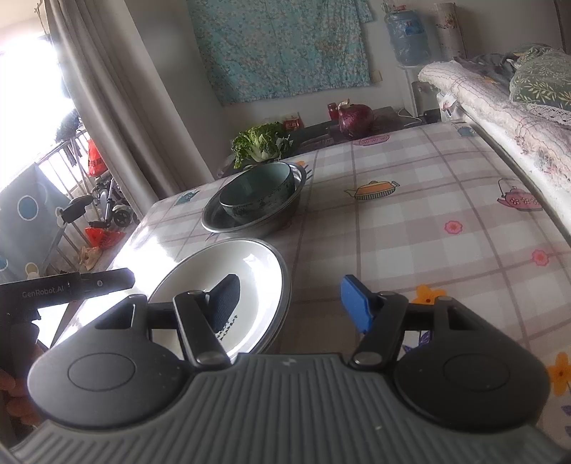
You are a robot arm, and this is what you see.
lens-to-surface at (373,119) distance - 24 inches.
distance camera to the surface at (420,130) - 18 inches.
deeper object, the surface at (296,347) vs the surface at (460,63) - The surface at (460,63).
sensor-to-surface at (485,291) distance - 7 inches.
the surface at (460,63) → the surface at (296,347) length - 31 inches.
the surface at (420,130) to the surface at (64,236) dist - 106 inches.
